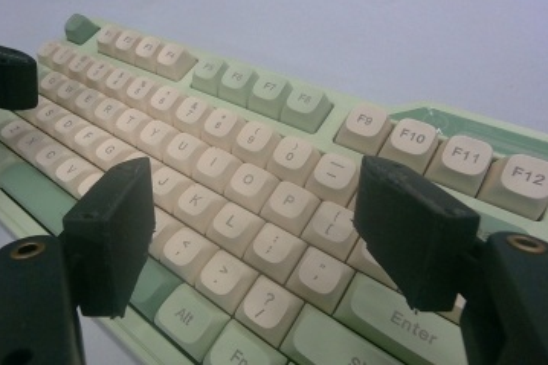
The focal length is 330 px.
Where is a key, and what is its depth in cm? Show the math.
Pixel: (518, 185)
Edge pixels: (508, 210), (530, 156)
Span in pixels = sqrt((530 - 508)**2 + (210 - 156)**2) = 58 px
True span ~ 2.0 cm
Depth = focal length * true span / span in pixels = 330 * 2.0 / 58 = 11.4 cm
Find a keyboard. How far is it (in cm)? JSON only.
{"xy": [266, 290], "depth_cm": 11.3}
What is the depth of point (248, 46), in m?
0.246
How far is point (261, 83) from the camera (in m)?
0.160
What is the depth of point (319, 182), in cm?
13.0
